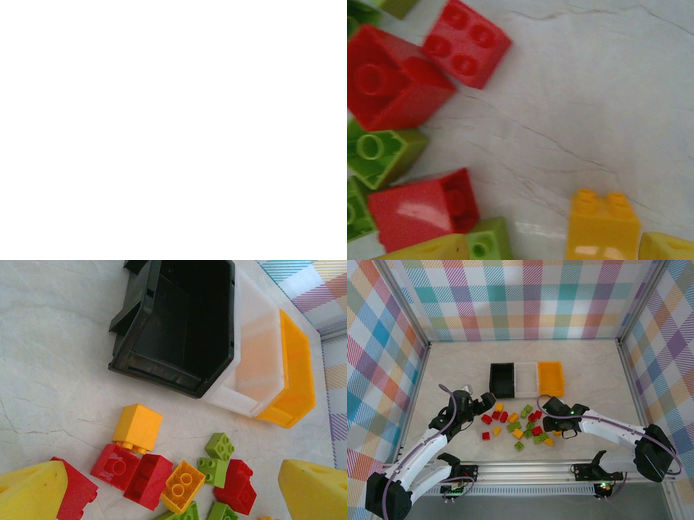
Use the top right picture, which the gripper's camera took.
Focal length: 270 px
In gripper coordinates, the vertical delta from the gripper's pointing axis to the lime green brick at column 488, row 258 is 42 mm down.
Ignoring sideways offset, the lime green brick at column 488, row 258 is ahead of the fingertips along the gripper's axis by 32 mm.
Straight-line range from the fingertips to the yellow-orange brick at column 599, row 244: 35 mm.
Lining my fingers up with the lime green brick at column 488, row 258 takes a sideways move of 33 mm to the left.
